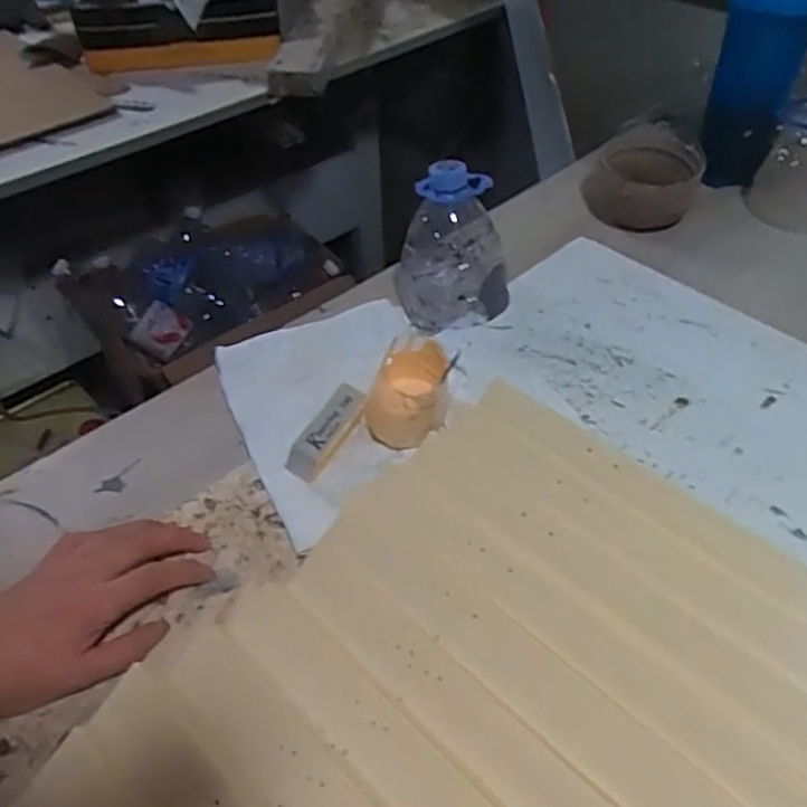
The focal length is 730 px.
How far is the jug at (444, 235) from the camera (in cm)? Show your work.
Opposite edges: (433, 163), (459, 327)
True span ≈ 14.1 cm
Apparent span = √((459 − 433)² + (327 − 163)²) = 166 px
Depth = focal length × true span ÷ apparent span = 730 × 14.1 ÷ 166 = 62.0 cm
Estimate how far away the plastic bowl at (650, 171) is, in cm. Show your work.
Opposite edges: (582, 177), (702, 177)
True span ≈ 12.2 cm
Apparent span = 702 − 582 = 120 px
Depth = focal length × true span ÷ apparent span = 730 × 12.2 ÷ 120 = 74.2 cm
